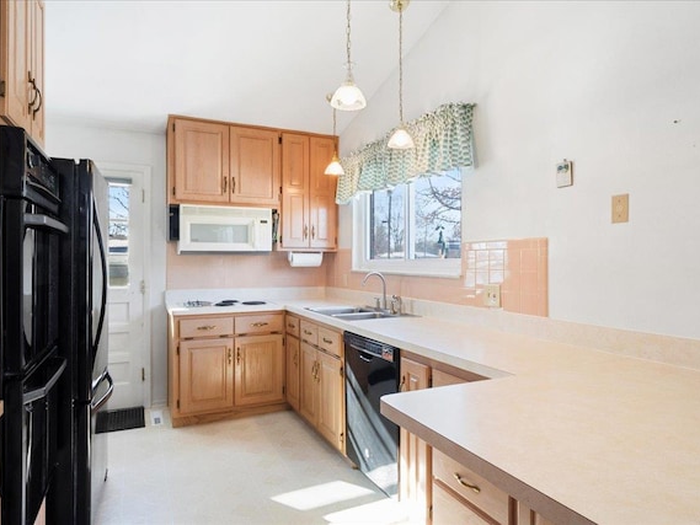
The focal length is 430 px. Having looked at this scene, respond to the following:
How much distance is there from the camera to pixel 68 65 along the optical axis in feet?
8.80

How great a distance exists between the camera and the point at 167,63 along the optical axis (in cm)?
279

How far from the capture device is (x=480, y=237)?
2.36 meters

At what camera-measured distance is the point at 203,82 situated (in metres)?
3.01

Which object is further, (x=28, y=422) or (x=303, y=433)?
(x=303, y=433)

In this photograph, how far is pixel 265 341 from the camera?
332 centimetres

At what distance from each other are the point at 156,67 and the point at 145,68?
0.24 ft

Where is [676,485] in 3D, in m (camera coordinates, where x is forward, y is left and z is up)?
(0.70, -0.53, -0.36)

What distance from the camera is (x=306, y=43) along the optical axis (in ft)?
9.31

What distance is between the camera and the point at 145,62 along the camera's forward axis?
2743 mm

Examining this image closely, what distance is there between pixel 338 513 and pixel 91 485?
114 centimetres

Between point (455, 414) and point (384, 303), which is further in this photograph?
point (384, 303)

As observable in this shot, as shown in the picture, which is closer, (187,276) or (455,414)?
(455,414)

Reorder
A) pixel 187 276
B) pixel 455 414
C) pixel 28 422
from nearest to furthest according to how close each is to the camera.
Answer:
1. pixel 455 414
2. pixel 28 422
3. pixel 187 276

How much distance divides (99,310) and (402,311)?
6.04ft

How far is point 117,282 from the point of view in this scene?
3455 millimetres

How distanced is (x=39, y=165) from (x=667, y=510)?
1.74 m

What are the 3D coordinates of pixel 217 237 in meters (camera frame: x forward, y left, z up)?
(3.45, 1.08, 0.20)

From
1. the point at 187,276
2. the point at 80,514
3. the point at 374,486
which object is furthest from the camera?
the point at 187,276

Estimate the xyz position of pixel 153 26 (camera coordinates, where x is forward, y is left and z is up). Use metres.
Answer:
(2.49, 1.16, 1.40)

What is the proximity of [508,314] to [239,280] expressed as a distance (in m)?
2.42

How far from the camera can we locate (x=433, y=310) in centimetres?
269

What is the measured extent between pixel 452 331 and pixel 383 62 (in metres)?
1.99
